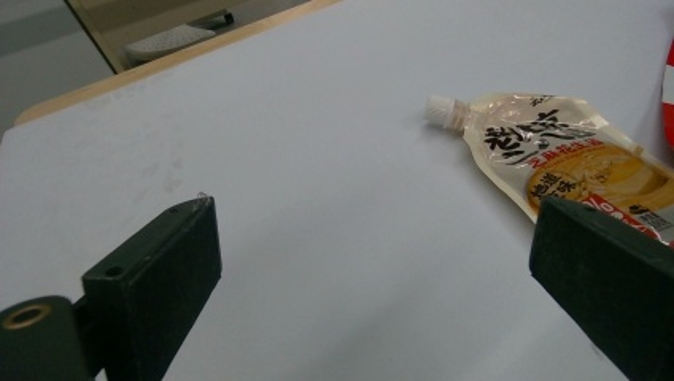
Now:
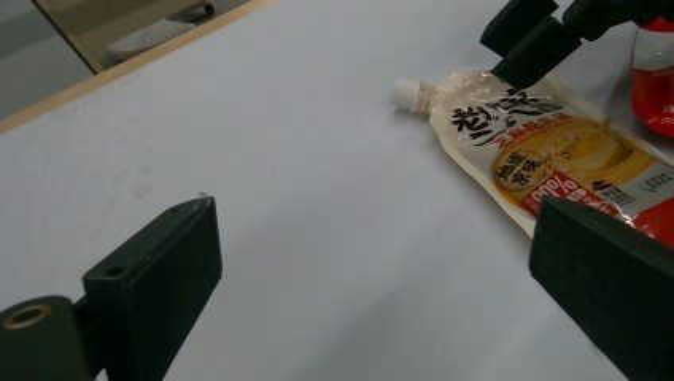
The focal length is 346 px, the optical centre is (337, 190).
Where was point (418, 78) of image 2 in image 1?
[453, 96]
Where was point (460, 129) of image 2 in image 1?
[492, 147]
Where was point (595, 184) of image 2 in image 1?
[632, 209]
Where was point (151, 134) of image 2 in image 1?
[183, 130]
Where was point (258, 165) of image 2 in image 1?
[290, 168]
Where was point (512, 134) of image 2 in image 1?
[545, 155]
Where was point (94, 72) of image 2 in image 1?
[113, 69]
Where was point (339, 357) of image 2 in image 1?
[371, 361]
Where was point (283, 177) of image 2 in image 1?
[315, 181]
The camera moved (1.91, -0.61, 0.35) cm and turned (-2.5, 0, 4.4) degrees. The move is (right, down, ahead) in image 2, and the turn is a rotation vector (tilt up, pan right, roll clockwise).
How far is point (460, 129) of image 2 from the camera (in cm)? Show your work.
Match in image 1: (492, 147)
Lens distortion: small
Without the rotation = (492, 147) rotated by (2.5, 0, -4.4) degrees = (489, 120)
Parallax in x = 489 − 460 = 29 px
Pixels from centre = 489 − 337 = 152 px
Depth = (focal length × move right − pixels from centre × move ahead) / parallax = (346 × 1.91 − 152 × 0.35) / 29 = (660.86 − 53.2) / 29 = 607.66 / 29 = 21.0 cm
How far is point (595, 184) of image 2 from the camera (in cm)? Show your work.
Match in image 1: (632, 209)
Lens distortion: small
Without the rotation = (632, 209) rotated by (2.5, 0, -4.4) degrees = (632, 171)
Parallax in x = 632 − 595 = 37 px
Pixels from centre = 632 − 337 = 295 px
Depth = (focal length × move right − pixels from centre × move ahead) / parallax = (346 × 1.91 − 295 × 0.35) / 37 = (660.86 − 103.25) / 37 = 557.61 / 37 = 15.1 cm
